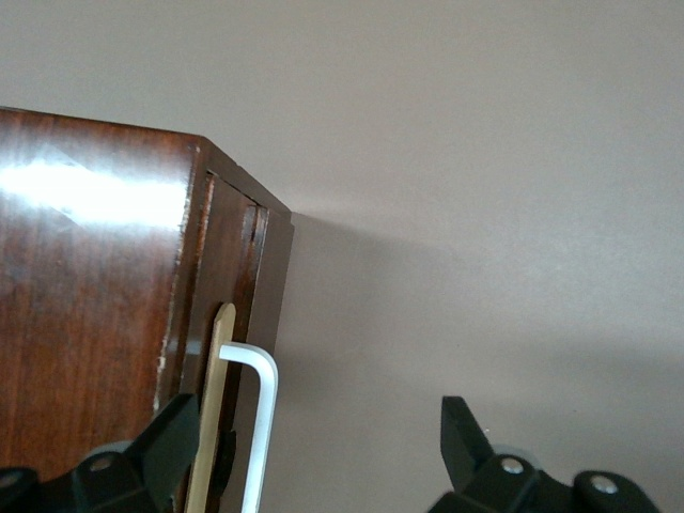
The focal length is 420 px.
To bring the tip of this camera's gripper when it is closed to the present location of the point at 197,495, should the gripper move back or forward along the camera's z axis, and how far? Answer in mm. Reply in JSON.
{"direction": "forward", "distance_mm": 46}

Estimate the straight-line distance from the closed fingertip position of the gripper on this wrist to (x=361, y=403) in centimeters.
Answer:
21.1

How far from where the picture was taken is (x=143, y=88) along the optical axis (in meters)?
0.379

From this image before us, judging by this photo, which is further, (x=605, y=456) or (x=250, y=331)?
(x=605, y=456)

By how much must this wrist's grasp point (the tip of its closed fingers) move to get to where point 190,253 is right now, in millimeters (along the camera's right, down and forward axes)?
(-53, -65, 4)

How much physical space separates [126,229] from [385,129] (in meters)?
0.263

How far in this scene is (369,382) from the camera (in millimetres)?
364

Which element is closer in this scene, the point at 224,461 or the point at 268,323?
the point at 224,461

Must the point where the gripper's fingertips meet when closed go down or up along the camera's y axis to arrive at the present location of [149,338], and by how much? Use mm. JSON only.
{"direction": "up", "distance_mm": 33}

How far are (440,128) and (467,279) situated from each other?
135 millimetres

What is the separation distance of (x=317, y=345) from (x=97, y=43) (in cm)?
34.7

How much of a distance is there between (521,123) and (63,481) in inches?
15.24

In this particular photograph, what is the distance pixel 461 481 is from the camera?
120mm

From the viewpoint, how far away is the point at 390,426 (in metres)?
0.362

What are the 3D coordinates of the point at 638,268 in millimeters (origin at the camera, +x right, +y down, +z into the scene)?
(254, 6, 356)

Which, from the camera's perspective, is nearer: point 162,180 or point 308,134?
point 162,180

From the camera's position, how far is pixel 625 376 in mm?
354

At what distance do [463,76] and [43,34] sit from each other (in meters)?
0.391

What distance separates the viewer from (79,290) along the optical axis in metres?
0.160

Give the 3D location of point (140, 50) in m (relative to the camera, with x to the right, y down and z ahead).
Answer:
(-0.190, -0.195, 0.381)

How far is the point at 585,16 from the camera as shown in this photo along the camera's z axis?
363 millimetres

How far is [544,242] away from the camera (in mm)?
360

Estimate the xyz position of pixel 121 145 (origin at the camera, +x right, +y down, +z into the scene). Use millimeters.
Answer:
(-87, -45, 160)

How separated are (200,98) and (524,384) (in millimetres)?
385

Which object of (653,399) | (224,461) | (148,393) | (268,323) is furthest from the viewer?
(653,399)

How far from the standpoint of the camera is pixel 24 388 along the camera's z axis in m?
0.159

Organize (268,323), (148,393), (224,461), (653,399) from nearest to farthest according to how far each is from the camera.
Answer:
(148,393), (224,461), (268,323), (653,399)
